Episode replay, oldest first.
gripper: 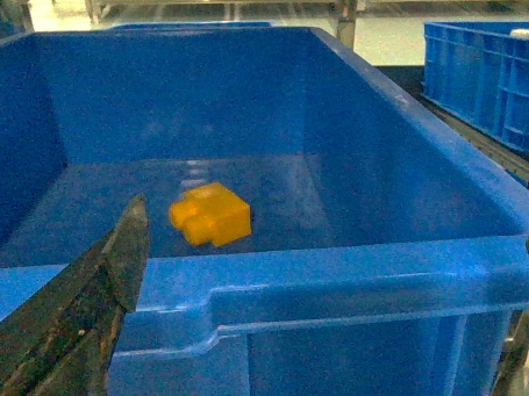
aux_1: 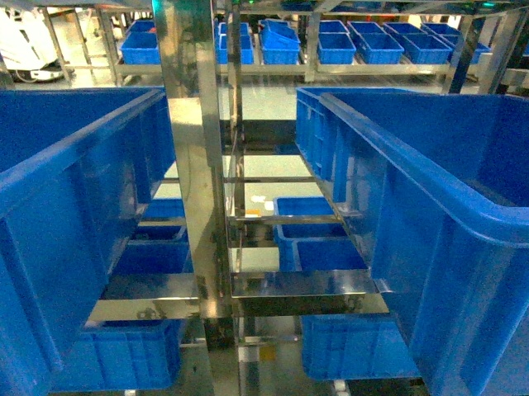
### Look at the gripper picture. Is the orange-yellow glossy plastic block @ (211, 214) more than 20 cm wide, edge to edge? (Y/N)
N

